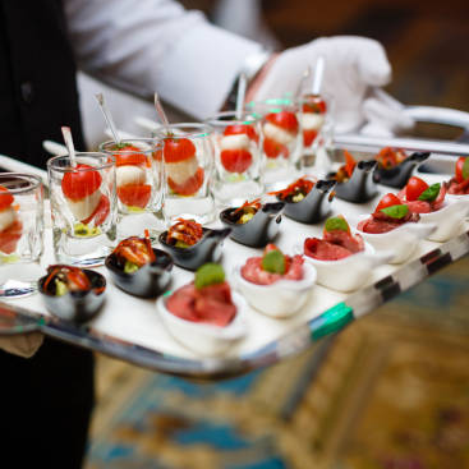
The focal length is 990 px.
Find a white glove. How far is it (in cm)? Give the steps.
Position in the image: (343, 83)
Edges: (277, 56), (413, 122)
Apparent size = √((413 − 277)² + (122 − 56)²) = 151 px
Physical size ≈ 13.2 cm
Distance from the camera = focal length × physical size ÷ apparent size = 990 × 13.2 ÷ 151 = 86.5 cm
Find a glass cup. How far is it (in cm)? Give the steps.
Position in the image: (8, 231)
Edges: (7, 173), (10, 293)
Apparent size = √((10 − 7)² + (293 − 173)²) = 120 px
Physical size ≈ 7.3 cm
Distance from the camera = focal length × physical size ÷ apparent size = 990 × 7.3 ÷ 120 = 60.2 cm
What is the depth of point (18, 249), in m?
0.60
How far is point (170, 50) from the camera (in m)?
0.93
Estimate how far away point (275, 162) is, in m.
0.80
